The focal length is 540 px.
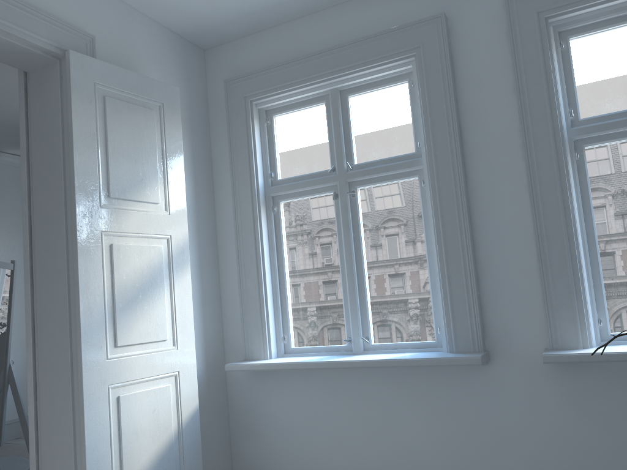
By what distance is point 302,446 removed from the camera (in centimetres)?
317

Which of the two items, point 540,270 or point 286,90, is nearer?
point 540,270

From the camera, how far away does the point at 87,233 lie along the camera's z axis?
2512mm

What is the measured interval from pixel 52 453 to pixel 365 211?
6.56 ft

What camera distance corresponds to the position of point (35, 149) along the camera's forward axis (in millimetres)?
2627

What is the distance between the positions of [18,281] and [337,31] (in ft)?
13.8

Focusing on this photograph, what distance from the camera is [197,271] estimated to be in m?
3.31

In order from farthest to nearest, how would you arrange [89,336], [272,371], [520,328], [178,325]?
[272,371] > [178,325] > [520,328] > [89,336]

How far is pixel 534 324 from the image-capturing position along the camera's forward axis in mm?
2654

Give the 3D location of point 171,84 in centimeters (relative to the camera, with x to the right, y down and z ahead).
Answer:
(-87, -97, 330)

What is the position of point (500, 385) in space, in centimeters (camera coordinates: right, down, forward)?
(93, 70, 271)

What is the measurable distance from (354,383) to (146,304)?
1220 mm

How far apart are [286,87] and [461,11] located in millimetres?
1070

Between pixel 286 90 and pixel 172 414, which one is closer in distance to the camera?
pixel 172 414

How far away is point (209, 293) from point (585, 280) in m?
2.11

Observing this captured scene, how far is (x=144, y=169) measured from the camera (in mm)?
2825

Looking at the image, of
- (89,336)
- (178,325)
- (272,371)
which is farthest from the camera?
(272,371)

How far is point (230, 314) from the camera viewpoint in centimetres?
345

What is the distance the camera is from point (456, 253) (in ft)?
9.11

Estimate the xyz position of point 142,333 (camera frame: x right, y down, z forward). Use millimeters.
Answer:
(-846, 440, 2684)

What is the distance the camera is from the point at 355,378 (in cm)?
305

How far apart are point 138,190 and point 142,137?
0.97ft

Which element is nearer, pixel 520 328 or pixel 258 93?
pixel 520 328
